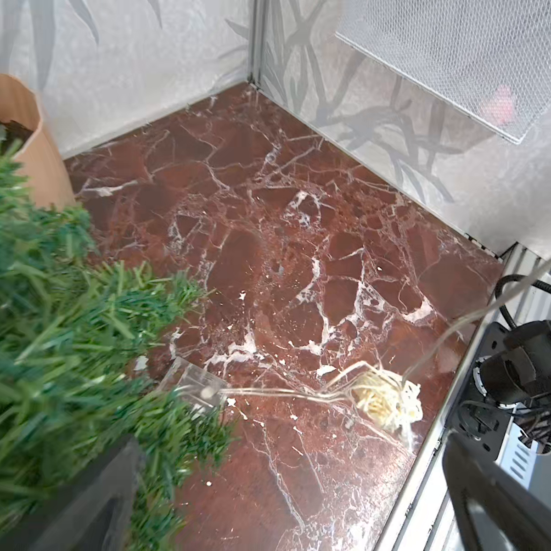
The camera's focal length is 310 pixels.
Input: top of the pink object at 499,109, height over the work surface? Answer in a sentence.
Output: It reaches 9.0in.
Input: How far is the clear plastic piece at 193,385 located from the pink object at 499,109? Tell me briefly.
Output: ~21.6in
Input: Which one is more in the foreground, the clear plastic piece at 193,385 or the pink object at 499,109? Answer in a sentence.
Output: The clear plastic piece is closer.
